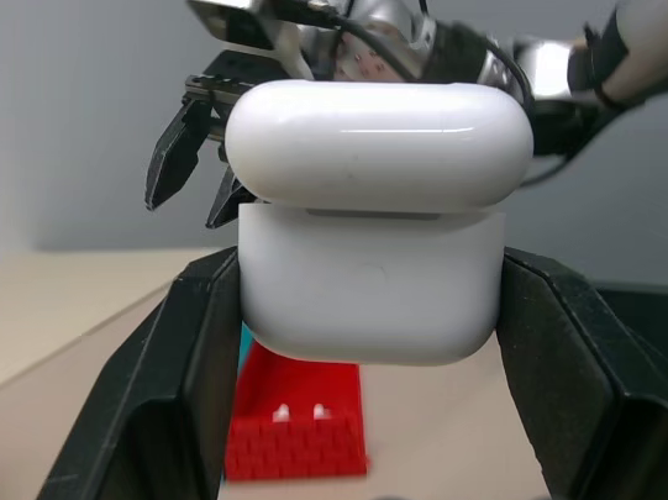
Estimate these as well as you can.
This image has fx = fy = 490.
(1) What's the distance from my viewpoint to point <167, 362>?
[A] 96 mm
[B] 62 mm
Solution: B
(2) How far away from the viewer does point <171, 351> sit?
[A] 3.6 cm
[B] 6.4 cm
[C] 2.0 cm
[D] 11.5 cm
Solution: B
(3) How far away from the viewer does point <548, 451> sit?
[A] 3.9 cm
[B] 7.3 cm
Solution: B
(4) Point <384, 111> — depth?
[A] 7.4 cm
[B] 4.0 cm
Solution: A
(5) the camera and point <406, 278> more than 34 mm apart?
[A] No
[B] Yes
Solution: B
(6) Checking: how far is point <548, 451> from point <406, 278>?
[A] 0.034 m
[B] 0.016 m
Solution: A
